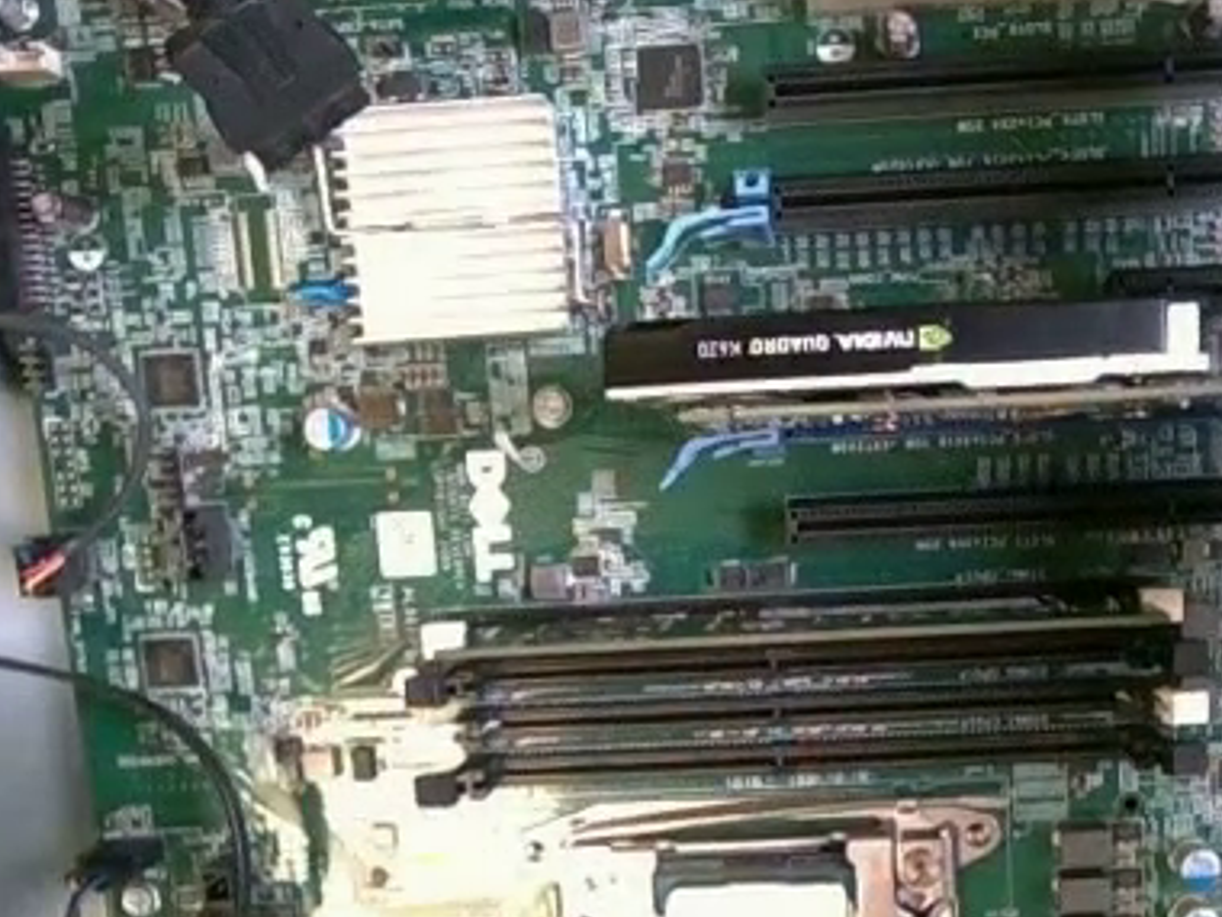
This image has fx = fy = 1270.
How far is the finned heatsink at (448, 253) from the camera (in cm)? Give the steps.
True size ≈ 4.3 cm
Edge pixels: (438, 104), (455, 335)
Apparent size = √((455 - 438)² + (335 - 104)²) = 232 px
Distance = focal length · true size / apparent size = 1270 · 4.3 / 232 = 23.5 cm
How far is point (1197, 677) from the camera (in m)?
0.247
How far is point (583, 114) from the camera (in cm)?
24.8
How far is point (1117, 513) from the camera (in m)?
0.248
